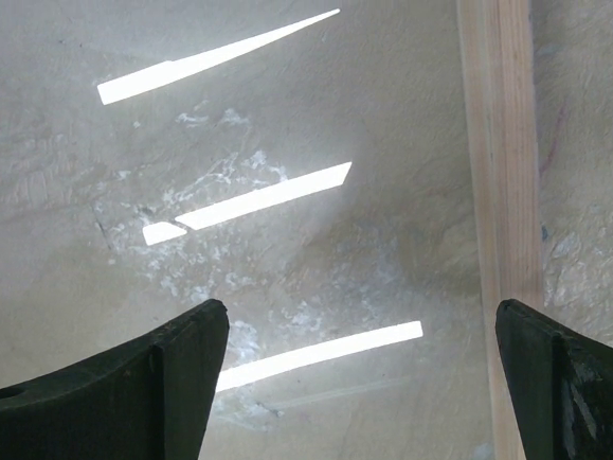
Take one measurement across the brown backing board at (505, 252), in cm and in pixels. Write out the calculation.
Actual size ≈ 2.3 cm
Edges: (480, 255), (540, 250)
Apparent size = √((540 - 480)² + (255 - 250)²) = 60 px
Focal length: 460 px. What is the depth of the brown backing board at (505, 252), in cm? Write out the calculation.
Depth = focal length × actual size / apparent size = 460 × 2.3 / 60 = 17.6 cm
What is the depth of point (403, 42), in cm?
15.9
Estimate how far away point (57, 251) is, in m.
0.205
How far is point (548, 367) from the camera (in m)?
0.107
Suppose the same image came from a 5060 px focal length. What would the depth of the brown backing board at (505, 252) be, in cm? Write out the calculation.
Depth = focal length × actual size / apparent size = 5060 × 2.3 / 60 = 194.0 cm
